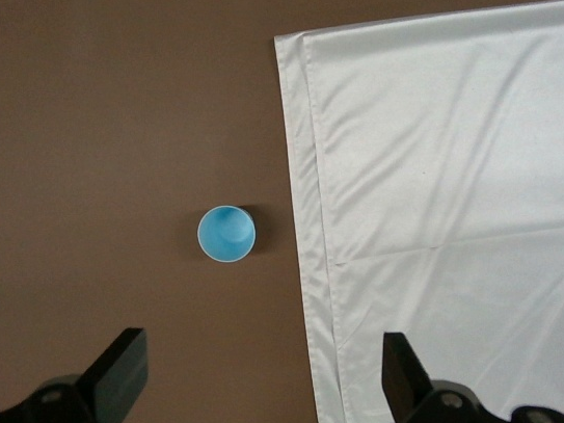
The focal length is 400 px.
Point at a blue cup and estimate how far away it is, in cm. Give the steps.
Position in the image: (226, 230)
Opposite edges: (197, 233), (254, 233)
Apparent span = 254 − 197 = 57 px
True span ≈ 8.8 cm
Distance = focal length × true span ÷ apparent span = 400 × 8.8 ÷ 57 = 61.8 cm
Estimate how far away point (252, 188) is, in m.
0.61
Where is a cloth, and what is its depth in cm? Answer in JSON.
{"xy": [455, 138], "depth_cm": 60.4}
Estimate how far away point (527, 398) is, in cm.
62.9
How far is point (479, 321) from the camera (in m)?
0.62
